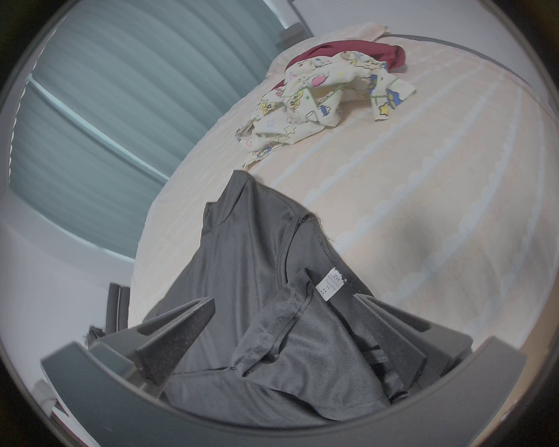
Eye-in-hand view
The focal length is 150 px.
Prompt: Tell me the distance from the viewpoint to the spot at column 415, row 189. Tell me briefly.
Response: Maybe 13.2 centimetres.

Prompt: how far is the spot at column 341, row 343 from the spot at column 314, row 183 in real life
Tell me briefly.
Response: Close to 19.8 centimetres.

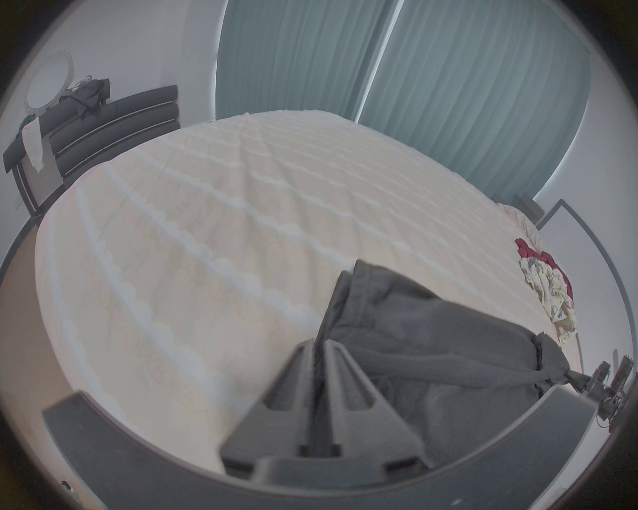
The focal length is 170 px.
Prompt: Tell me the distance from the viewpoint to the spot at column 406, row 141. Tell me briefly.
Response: Maybe 114.1 centimetres.

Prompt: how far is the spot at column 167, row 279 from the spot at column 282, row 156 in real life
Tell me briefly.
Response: Close to 30.0 centimetres.

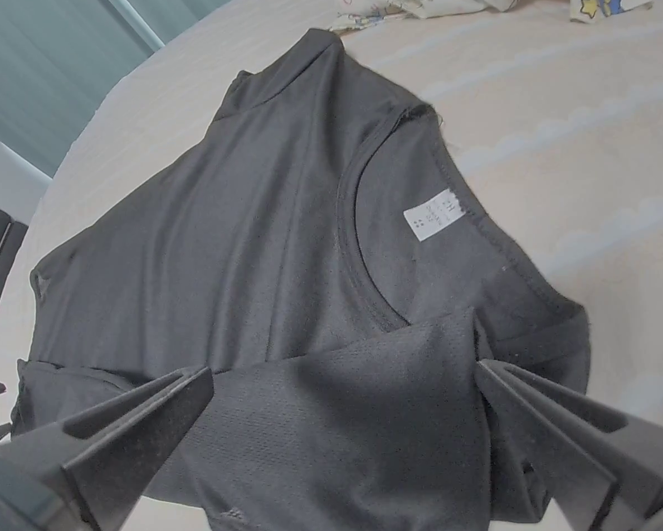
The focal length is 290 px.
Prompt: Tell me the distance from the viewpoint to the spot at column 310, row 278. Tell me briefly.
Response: Maybe 17.0 centimetres.

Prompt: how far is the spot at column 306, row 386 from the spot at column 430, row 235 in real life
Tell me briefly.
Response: Close to 10.1 centimetres.

